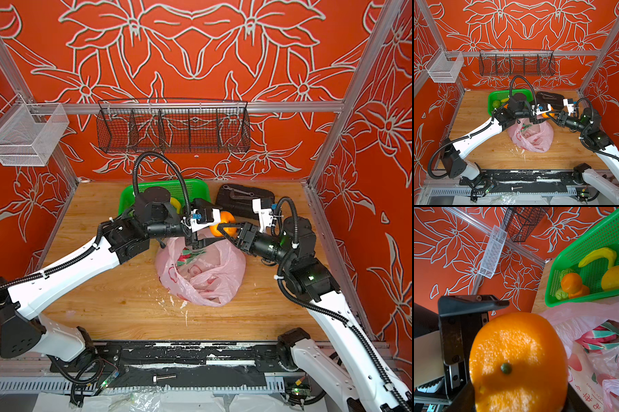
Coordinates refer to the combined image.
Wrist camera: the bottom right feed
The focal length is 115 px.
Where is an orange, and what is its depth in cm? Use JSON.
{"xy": [517, 357], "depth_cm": 6.7}
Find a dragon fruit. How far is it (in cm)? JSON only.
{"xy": [606, 338], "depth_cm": 30.2}
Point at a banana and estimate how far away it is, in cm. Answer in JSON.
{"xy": [597, 255], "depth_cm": 44.0}
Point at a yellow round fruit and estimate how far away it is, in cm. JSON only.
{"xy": [618, 278], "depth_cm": 29.8}
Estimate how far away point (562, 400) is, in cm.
6.2
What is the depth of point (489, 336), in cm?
7.4
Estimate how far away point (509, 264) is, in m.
0.850
